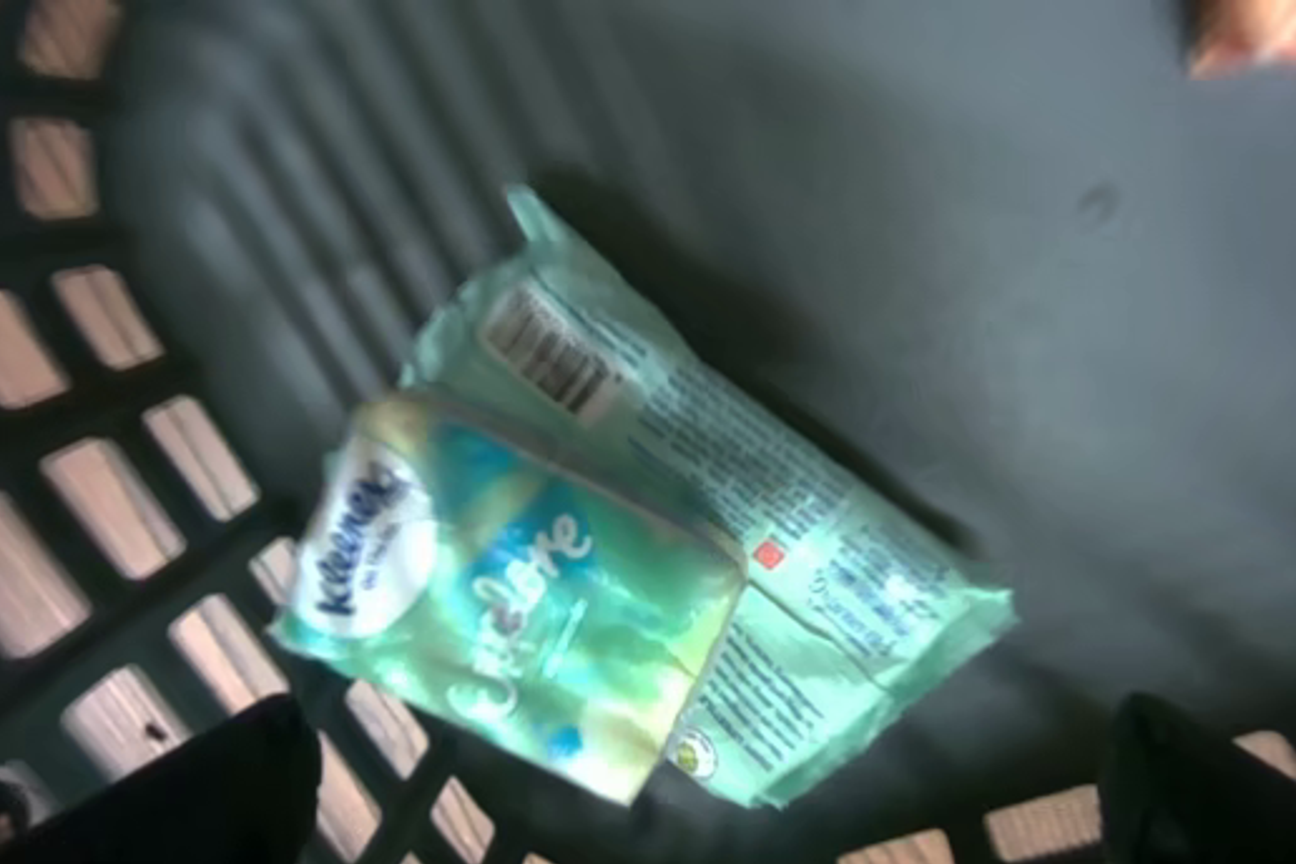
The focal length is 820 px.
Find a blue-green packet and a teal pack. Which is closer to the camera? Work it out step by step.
Blue-green packet: pixel (521, 588), depth ≈ 13.6 cm
Teal pack: pixel (865, 614), depth ≈ 16.5 cm
Compare the depths: 13.6 < 16.5
Answer: blue-green packet
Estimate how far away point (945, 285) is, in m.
0.17
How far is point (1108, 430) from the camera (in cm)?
17.3
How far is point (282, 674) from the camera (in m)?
0.17
